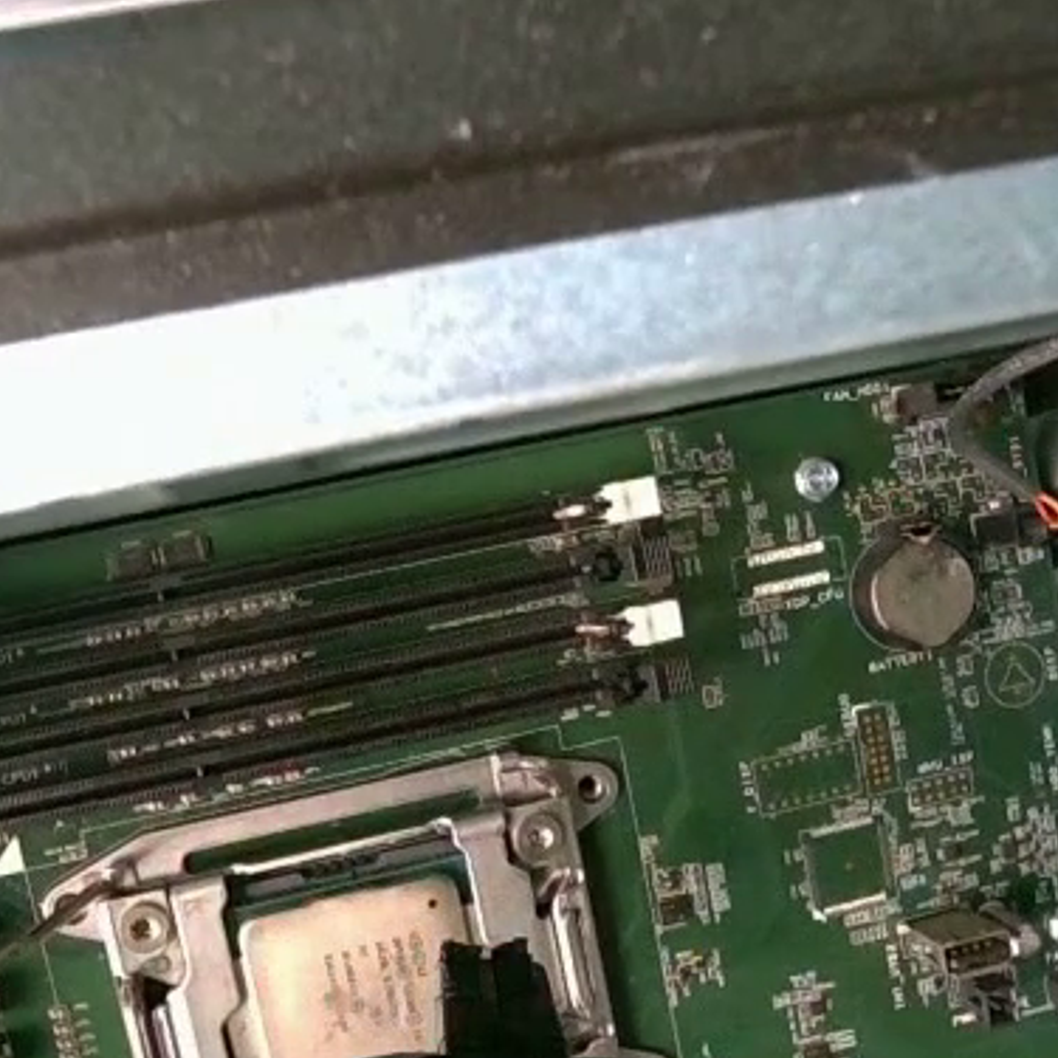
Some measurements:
grip width for the coin battery (inches):
0.9
depth at the coin battery (inches):
8.1
